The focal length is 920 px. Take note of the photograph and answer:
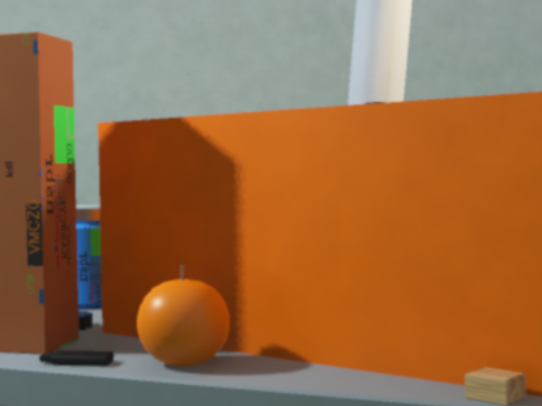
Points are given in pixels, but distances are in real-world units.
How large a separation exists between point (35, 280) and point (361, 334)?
23.4cm

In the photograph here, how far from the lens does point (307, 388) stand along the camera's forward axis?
0.544 m

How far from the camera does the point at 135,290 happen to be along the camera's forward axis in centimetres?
71.3

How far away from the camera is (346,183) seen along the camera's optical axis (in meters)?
0.593

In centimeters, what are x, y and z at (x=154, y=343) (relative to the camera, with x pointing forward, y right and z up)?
(58.8, -7.5, -9.1)

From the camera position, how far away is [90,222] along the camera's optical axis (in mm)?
859

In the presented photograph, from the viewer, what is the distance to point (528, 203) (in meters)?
0.522

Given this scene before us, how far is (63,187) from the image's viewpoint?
67.7 cm

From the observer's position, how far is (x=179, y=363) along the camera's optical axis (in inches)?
23.38

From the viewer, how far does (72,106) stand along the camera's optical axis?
27.27 inches

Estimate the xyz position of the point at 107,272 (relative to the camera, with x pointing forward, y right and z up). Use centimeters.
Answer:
(73.1, -13.1, -5.6)

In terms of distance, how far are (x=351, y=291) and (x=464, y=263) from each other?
0.080 meters

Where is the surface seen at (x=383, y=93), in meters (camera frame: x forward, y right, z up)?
(0.986, 0.120, 0.117)

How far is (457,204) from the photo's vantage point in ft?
1.796
